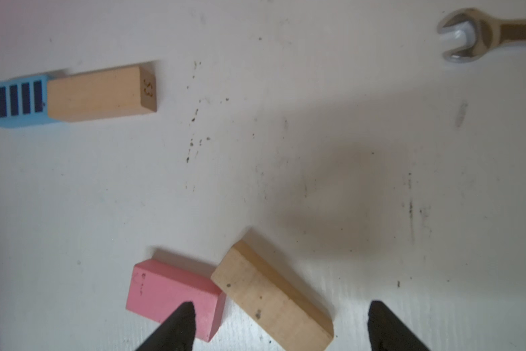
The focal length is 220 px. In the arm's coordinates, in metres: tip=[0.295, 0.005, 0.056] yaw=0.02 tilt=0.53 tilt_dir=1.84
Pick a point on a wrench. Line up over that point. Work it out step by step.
Wrench: at (508, 32)
Where the gripper would land: (289, 280)
Error right in the picture: about 0.123 m
Error up in the picture: about 0.134 m
Picture right, in the arm's axes = (cos(yaw), sin(yaw)) = (cos(0.02), sin(0.02)) = (1.000, 0.020)
Picture up, in the arm's axes = (-sin(yaw), cos(yaw)) = (-0.020, 1.000)
Move = error right * picture right + error up * picture up = 0.123 * (1.000, 0.020) + 0.134 * (-0.020, 1.000) = (0.120, 0.136) m
Target = tip + move = (0.295, 0.005) + (0.120, 0.136) = (0.415, 0.141) m
Length of the move = sqrt(0.120^2 + 0.136^2) = 0.181 m
Lined up to begin with (within 0.02 m)? 0.181 >= 0.02, so no
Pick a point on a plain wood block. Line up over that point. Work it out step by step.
Plain wood block: at (272, 305)
Where the gripper would land: (289, 280)
Error right in the picture: about -0.008 m
Error up in the picture: about -0.011 m
Picture right, in the arm's axes = (cos(yaw), sin(yaw)) = (cos(0.02), sin(0.02)) = (1.000, 0.020)
Picture up, in the arm's axes = (-sin(yaw), cos(yaw)) = (-0.020, 1.000)
Move = error right * picture right + error up * picture up = -0.008 * (1.000, 0.020) + (-0.011) * (-0.020, 1.000) = (-0.008, -0.011) m
Target = tip + move = (0.295, 0.005) + (-0.008, -0.011) = (0.287, -0.006) m
Length of the move = sqrt((-0.008)^2 + (-0.011)^2) = 0.014 m
Lined up to begin with (within 0.02 m)? 0.014 < 0.02, so yes
